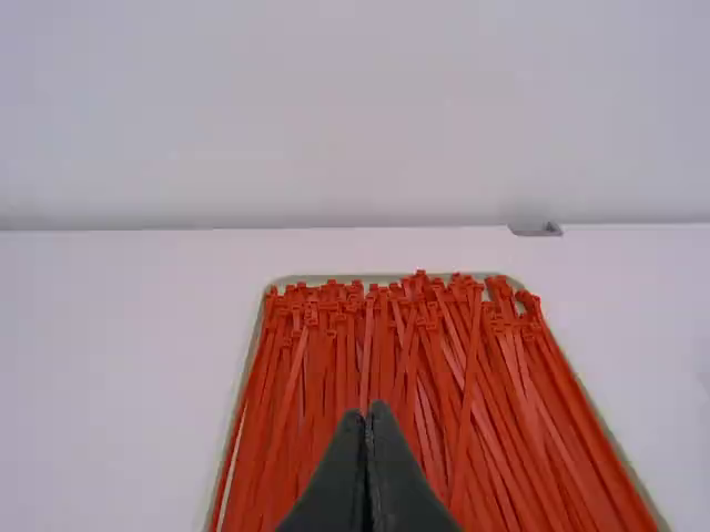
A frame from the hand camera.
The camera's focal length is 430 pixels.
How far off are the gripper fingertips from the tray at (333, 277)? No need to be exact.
36cm away.
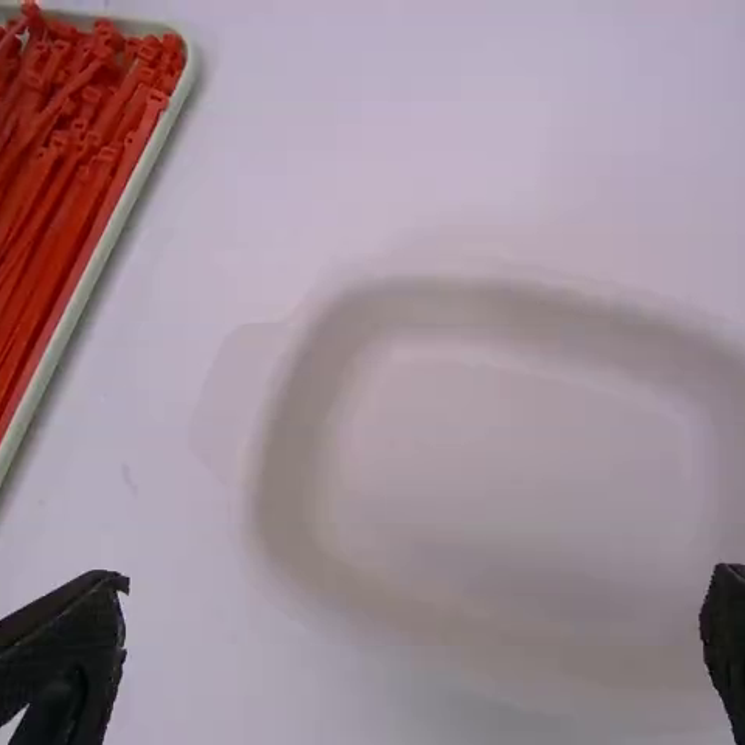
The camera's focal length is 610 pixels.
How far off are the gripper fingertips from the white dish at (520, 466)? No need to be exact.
16cm away.
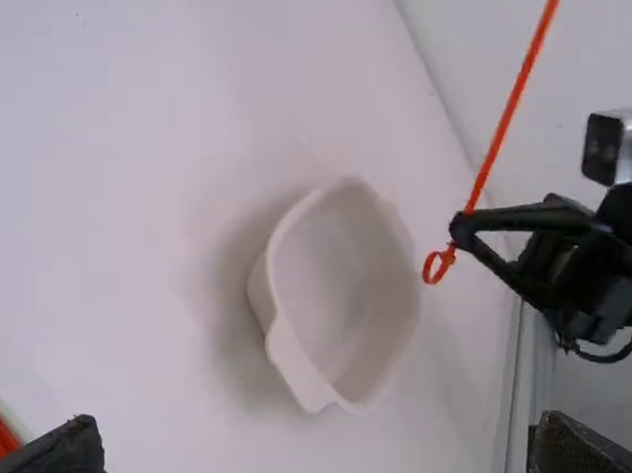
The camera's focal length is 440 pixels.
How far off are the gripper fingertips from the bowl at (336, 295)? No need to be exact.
28cm away.
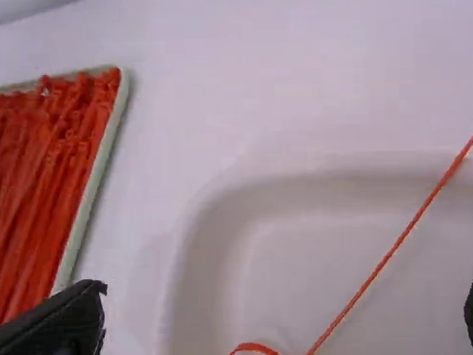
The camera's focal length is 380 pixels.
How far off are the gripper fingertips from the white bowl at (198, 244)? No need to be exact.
14cm away.
